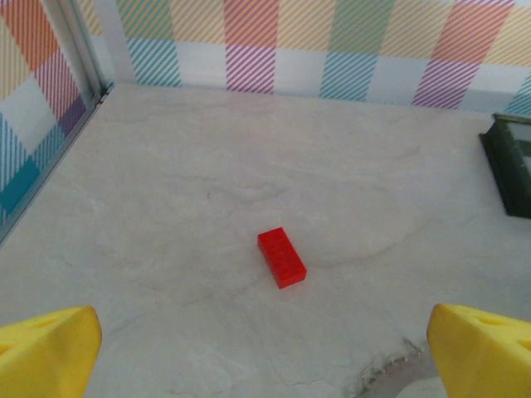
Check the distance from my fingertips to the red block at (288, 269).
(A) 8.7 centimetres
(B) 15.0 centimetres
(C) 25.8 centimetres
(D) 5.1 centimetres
C
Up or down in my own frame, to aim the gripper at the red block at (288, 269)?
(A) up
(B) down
B
